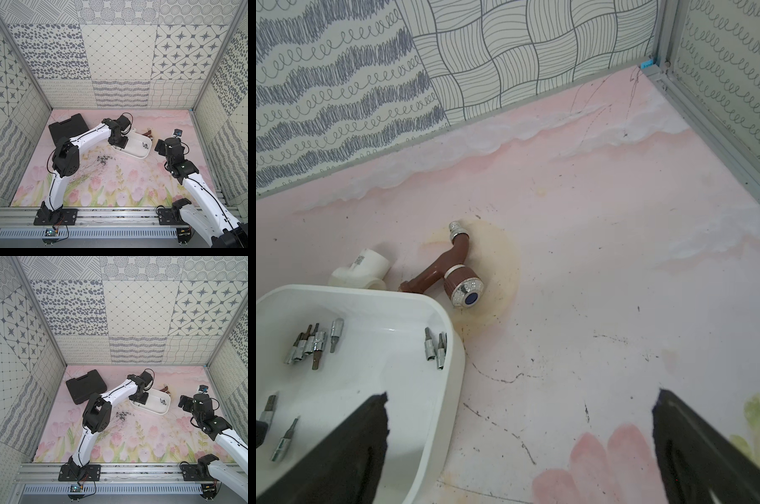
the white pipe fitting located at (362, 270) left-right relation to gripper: left
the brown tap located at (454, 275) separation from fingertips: 218 mm
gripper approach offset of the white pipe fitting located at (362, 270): 220 mm
